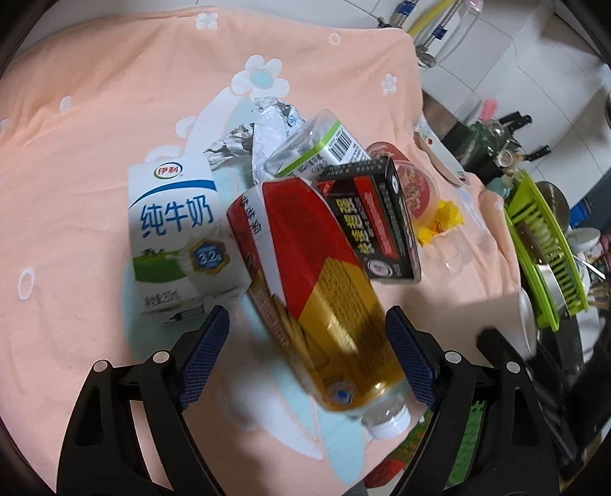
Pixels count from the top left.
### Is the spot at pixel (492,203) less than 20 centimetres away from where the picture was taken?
No.

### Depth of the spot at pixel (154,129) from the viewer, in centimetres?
The depth is 20.1 centimetres.

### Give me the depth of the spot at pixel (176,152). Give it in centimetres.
20.0 centimetres from the camera.

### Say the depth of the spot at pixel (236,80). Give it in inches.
I'd estimate 11.1 inches.

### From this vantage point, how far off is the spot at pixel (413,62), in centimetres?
It's about 34.0 centimetres away.

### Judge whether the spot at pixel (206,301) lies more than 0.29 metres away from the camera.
No.

